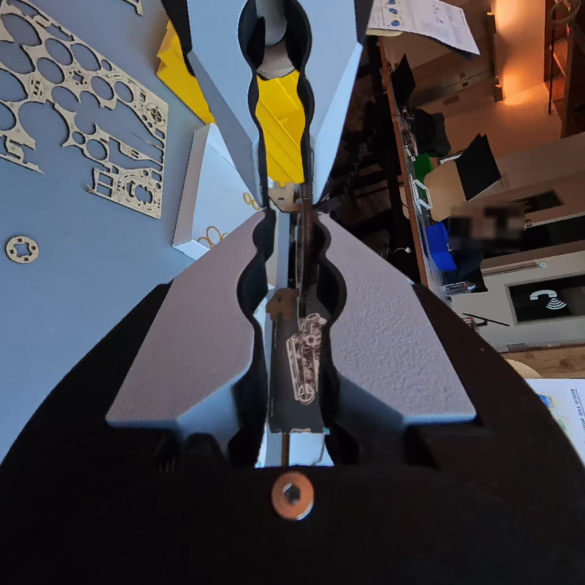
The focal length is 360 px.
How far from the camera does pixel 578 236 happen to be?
4.08m

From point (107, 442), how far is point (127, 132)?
0.41 m

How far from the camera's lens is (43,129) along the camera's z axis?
0.31 m

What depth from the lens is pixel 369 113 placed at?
2.71 m

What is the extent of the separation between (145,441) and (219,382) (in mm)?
15

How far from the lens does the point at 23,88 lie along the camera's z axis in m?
0.30

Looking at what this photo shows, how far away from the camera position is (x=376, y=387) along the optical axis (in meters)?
0.07

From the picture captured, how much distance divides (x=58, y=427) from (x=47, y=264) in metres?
0.29

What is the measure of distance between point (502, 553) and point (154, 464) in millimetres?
50

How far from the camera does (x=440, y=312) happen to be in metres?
0.09

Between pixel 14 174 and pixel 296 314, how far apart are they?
0.956 feet

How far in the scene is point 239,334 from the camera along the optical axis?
0.08 metres

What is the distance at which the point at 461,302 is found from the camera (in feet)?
14.39

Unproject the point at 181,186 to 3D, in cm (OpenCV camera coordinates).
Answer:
(-14.0, -13.8, 44.8)

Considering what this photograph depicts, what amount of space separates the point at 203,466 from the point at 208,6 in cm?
15.1

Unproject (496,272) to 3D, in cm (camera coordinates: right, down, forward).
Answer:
(237.2, -27.0, 413.6)

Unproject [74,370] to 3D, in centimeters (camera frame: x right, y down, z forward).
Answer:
(-4.3, 1.5, 7.6)

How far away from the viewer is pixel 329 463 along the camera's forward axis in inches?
25.04
